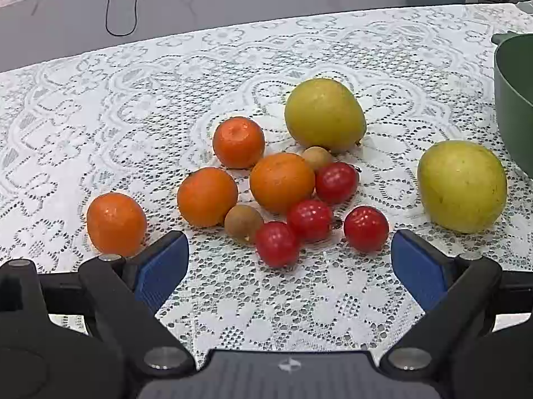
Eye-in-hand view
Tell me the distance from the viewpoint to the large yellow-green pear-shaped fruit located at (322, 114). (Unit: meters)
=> Approximately 0.33 meters.
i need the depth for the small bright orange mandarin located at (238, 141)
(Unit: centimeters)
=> 34 centimeters, roughly.
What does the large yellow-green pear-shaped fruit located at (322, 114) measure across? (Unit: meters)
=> I'd say 0.07 meters.
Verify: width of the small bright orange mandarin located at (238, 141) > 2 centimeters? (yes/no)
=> yes
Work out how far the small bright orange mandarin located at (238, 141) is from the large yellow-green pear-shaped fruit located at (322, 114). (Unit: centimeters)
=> approx 7 centimeters
